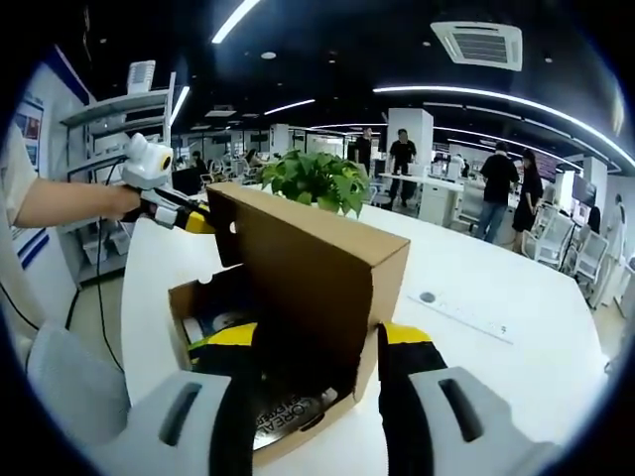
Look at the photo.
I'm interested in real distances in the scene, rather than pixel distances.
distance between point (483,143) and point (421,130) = 236 cm
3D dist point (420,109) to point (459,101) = 119 cm
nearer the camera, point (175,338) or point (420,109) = point (175,338)
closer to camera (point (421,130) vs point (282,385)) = point (282,385)
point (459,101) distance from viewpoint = 321 cm
